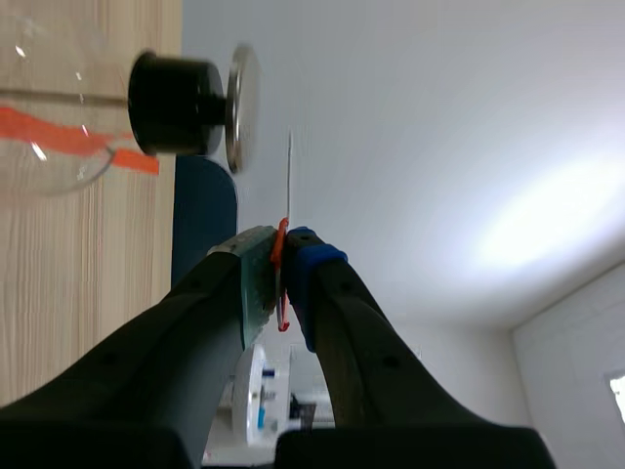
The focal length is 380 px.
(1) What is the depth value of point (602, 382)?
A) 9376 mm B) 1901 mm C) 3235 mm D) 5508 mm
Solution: B
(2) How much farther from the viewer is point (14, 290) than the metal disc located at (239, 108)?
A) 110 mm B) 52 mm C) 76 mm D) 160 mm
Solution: A
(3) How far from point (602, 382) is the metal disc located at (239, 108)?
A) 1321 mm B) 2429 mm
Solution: B
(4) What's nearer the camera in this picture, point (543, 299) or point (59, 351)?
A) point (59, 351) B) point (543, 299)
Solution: A
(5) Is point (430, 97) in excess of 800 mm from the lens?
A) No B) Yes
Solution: B
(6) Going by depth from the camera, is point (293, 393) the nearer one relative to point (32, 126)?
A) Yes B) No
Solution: B
